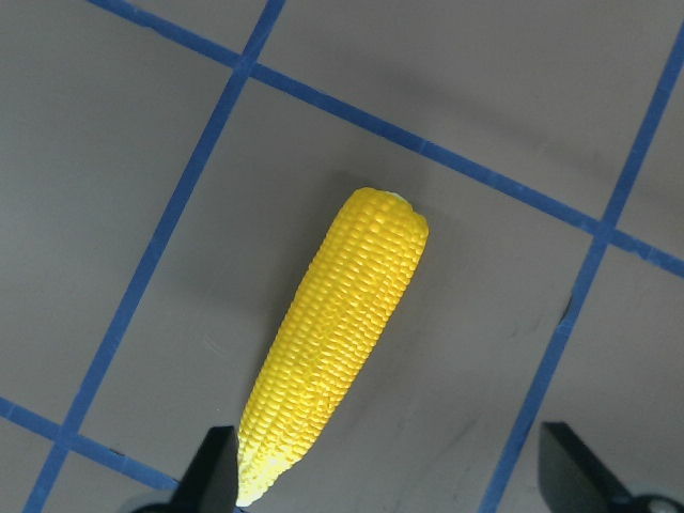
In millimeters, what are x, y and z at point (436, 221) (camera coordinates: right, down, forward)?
(54, -20, 296)

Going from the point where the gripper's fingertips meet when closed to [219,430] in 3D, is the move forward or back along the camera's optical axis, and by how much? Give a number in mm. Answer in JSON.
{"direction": "back", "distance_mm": 19}

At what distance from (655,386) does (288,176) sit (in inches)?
9.95

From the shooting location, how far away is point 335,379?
0.820 feet

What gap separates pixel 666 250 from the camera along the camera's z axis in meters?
0.299

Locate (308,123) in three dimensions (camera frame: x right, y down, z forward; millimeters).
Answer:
(-23, -79, 296)

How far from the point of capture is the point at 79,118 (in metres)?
0.292

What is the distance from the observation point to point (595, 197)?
29.9cm

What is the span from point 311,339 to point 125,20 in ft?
0.725

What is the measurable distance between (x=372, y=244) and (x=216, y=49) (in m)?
0.157

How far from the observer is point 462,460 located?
28.9 centimetres

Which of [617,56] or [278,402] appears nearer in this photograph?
[278,402]

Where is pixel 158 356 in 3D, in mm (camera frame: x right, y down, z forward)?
(-109, 58, 286)

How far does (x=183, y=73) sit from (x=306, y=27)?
7.9 centimetres

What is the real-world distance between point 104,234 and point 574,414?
0.296m

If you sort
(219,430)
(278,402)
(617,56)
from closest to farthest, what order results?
(219,430), (278,402), (617,56)

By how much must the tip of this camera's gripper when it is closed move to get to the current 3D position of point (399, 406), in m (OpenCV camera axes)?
(0.019, 0.030, 0.129)

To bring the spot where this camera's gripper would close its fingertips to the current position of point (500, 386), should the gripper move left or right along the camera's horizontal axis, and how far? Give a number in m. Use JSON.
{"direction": "right", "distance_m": 0.079}

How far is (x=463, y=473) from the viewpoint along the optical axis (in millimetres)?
288

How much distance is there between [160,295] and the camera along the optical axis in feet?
0.945

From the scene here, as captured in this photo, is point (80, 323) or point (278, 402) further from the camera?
point (80, 323)

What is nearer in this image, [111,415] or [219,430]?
[219,430]

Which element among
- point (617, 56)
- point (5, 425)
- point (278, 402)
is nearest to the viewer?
point (278, 402)

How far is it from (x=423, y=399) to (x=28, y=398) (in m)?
0.228

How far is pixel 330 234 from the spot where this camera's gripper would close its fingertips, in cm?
12.3

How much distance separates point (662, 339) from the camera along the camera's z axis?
29.6cm

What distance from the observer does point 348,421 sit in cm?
28.8
